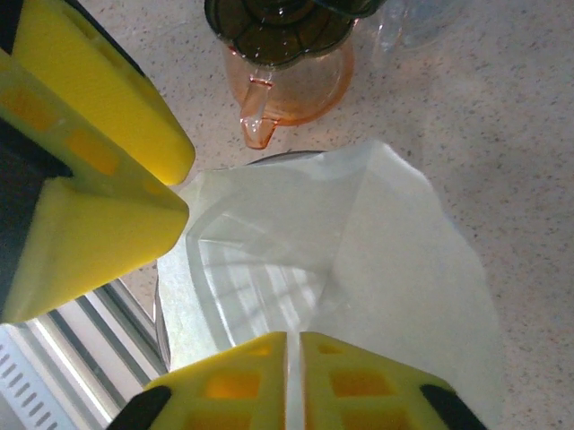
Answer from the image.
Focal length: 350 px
| depth at the spot at column 504, row 37 | 0.277 m |
| the spot at column 232, row 61-the spot at column 118, row 204 closer to camera | The spot at column 118, row 204 |
| measured distance the spot at column 504, row 37 to the spot at column 144, row 276 | 0.358 m |
